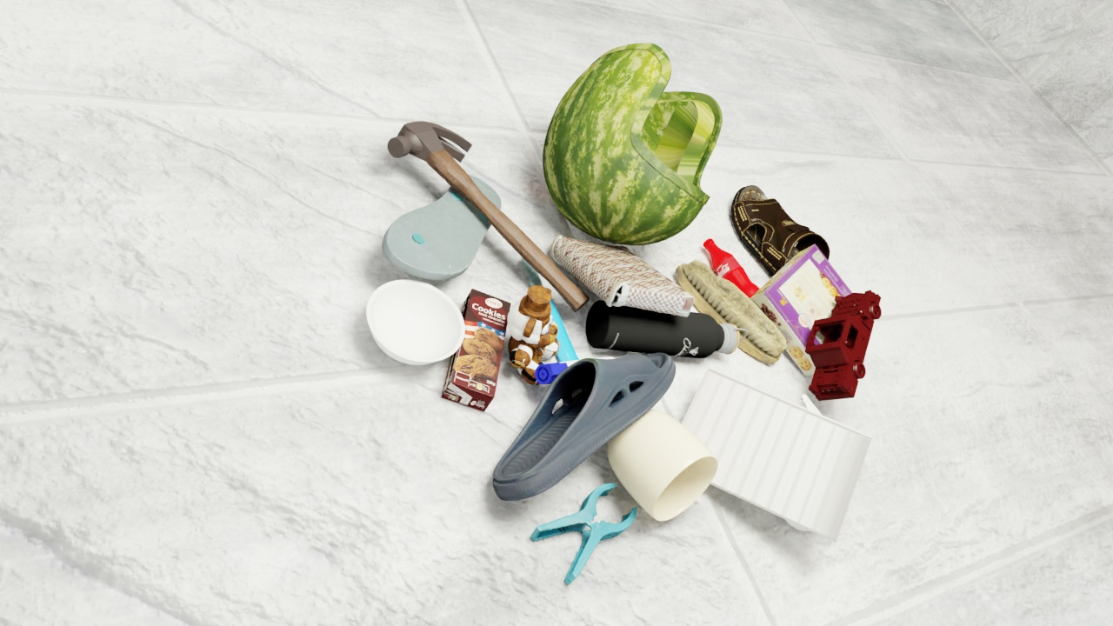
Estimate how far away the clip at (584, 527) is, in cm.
83.5
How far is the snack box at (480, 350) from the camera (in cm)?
91.2
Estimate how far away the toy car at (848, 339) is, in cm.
110.8
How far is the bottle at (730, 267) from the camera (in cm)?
120.8
